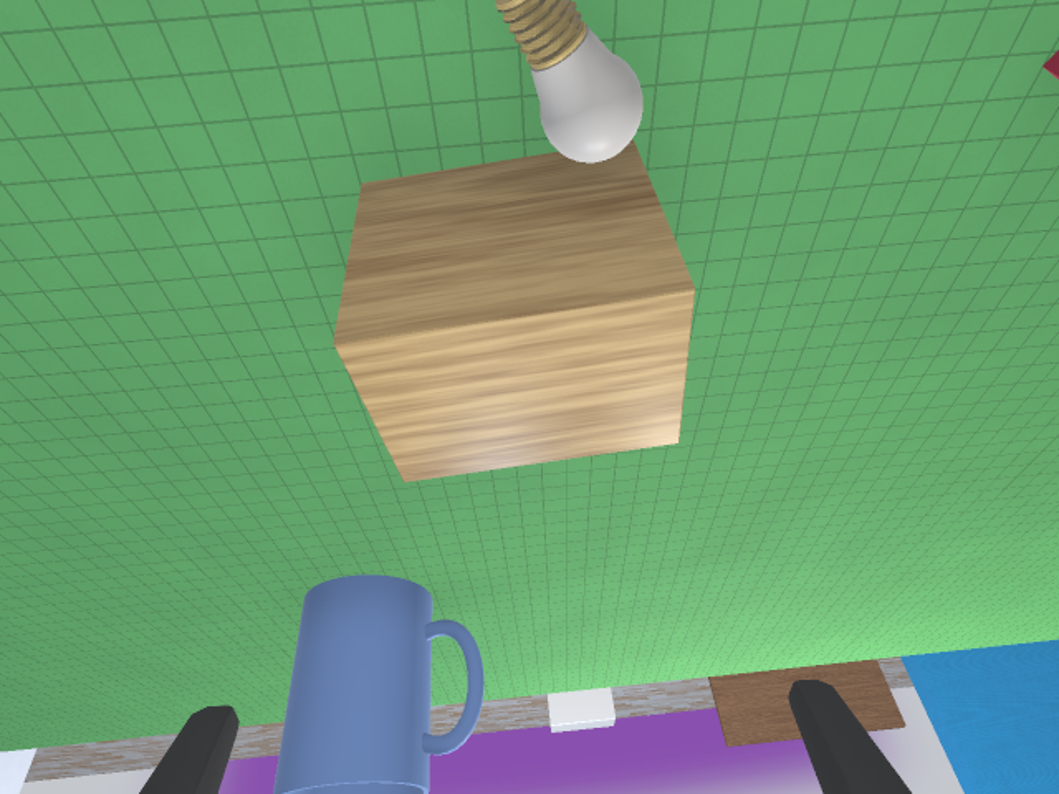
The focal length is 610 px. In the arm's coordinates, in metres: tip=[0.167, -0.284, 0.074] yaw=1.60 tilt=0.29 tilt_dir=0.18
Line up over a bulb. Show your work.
Bulb: pixel (575, 80)
Where the gripper would land: (496, 386)
Offset right in the image ≈ 0.024 m
Offset up in the image ≈ 0.056 m
Image right, in the arm's axes = (cos(yaw), sin(yaw)) = (cos(1.60), sin(1.60)) = (-0.029, 1.000)
Image up, in the arm's axes = (-sin(yaw), cos(yaw)) = (-1.000, -0.029)
Move = offset right · image right + offset up · image up = 0.024 · (-0.029, 1.000) + 0.056 · (-1.000, -0.029) = (-0.057, 0.022) m
New position = tip + move = (0.167, -0.284) + (-0.057, 0.022) = (0.110, -0.262) m
Length of the move = √((-0.057)² + 0.022²) = 0.061 m
Lined up before moving (within 0.02 m)? 0.061 ≥ 0.02, so no
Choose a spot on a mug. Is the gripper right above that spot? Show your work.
Mug: pixel (368, 690)
Where the gripper would land: (496, 386)
Offset right in the image ≈ -0.081 m
Offset up in the image ≈ -0.254 m
Image right, in the arm's axes = (cos(yaw), sin(yaw)) = (cos(1.60), sin(1.60)) = (-0.029, 1.000)
Image up, in the arm's axes = (-sin(yaw), cos(yaw)) = (-1.000, -0.029)
Move = offset right · image right + offset up · image up = -0.081 · (-0.029, 1.000) + (-0.254) · (-1.000, -0.029) = (0.256, -0.074) m
New position = tip + move = (0.167, -0.284) + (0.256, -0.074) = (0.423, -0.358) m
Length of the move = √(0.256² + (-0.074)²) = 0.266 m
Lined up (within 0.02 m)? 0.266 ≥ 0.02, so no
